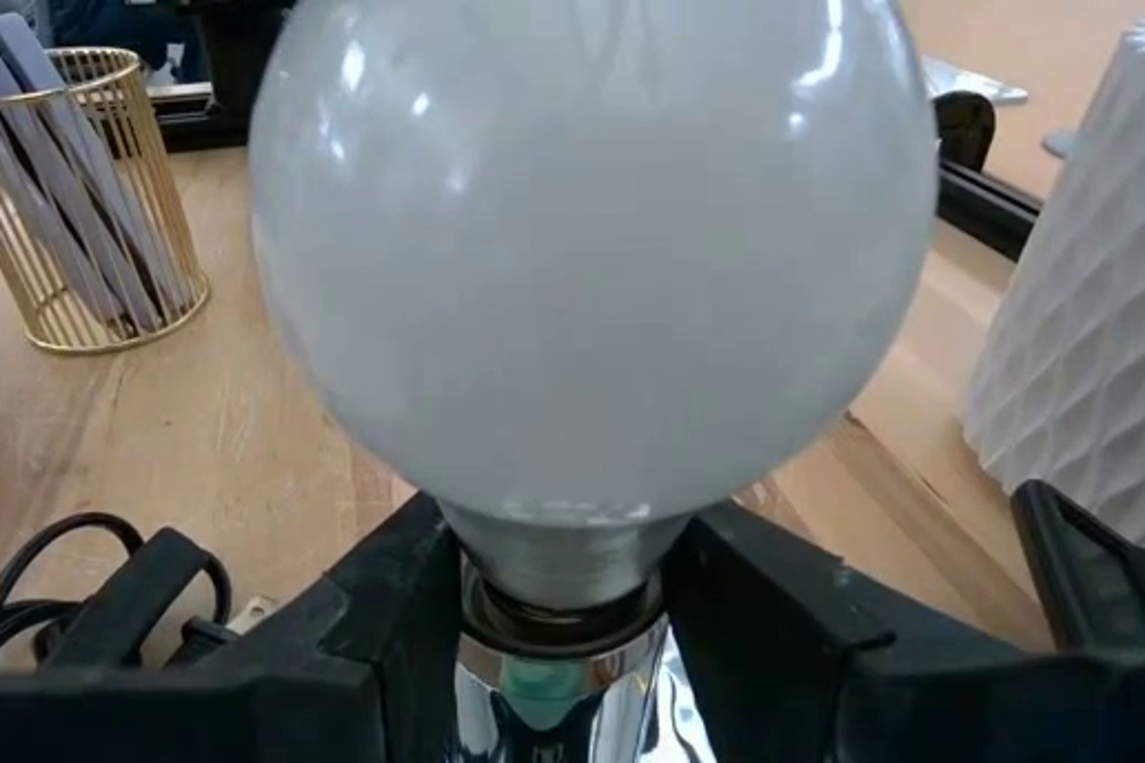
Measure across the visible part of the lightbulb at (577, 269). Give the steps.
Actual size: about 5.5 cm
Edges: (262, 269), (917, 269)
Size in the image = 917 - 262 = 655 px
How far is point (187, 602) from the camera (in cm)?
19.6
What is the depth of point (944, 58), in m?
0.65
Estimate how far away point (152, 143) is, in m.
0.29
